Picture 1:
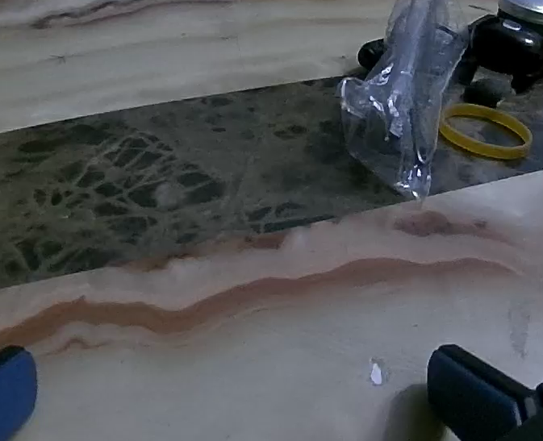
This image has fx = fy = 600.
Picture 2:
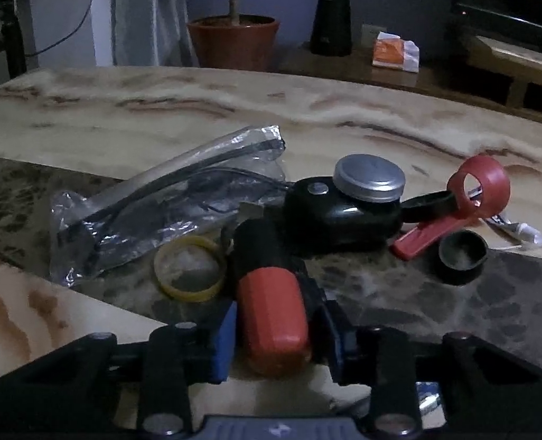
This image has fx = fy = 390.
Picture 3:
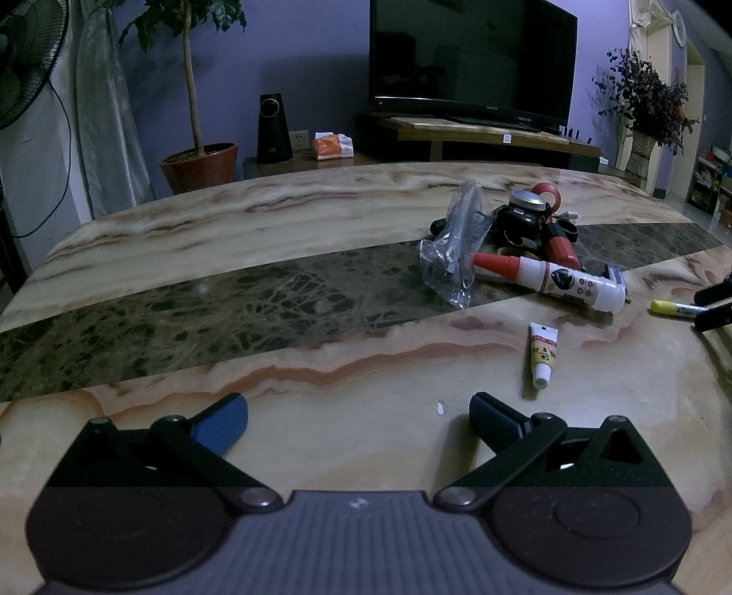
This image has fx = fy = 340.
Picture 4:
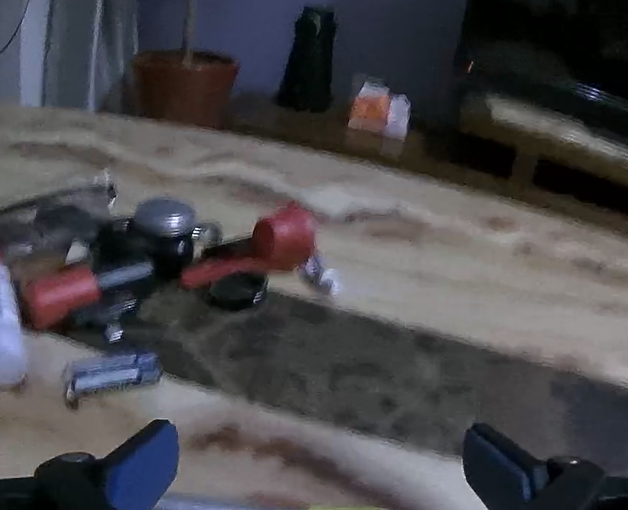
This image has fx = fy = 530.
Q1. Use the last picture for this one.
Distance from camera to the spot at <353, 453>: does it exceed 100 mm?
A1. yes

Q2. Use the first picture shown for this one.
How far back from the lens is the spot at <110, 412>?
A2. 147 mm

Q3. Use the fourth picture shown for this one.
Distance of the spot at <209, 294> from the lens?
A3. 317 mm

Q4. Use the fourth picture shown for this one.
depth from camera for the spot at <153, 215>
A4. 325 mm

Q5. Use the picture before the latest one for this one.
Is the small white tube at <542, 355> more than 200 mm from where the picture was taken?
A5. no

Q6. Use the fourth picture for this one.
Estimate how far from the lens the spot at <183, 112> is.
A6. 1121 mm

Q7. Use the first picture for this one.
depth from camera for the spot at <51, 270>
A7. 186 mm

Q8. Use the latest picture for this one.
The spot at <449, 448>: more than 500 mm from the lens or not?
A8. no

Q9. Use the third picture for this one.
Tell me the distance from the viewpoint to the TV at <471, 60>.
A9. 983 mm

